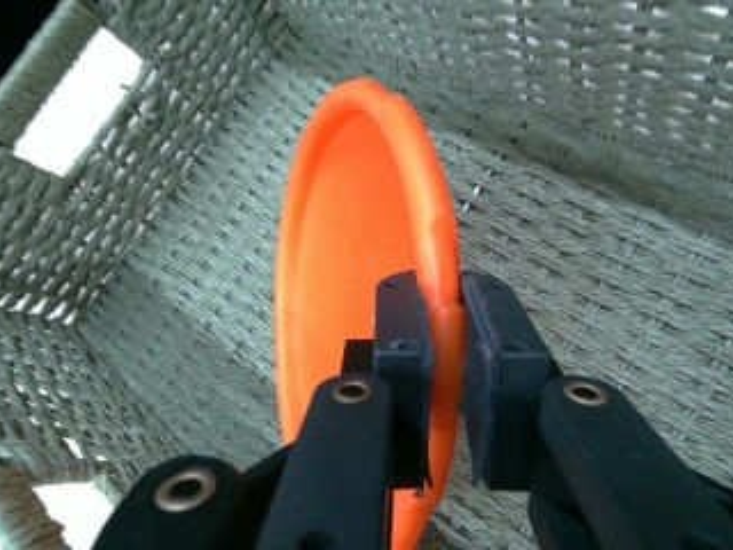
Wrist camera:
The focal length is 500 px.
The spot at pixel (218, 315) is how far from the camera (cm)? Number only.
29.4
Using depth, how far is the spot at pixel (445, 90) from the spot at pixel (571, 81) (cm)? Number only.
8.0
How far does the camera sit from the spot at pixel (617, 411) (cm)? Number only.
6.4
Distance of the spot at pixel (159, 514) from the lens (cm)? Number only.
5.3
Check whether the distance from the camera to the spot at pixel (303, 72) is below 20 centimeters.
no
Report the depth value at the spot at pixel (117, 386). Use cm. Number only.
29.4
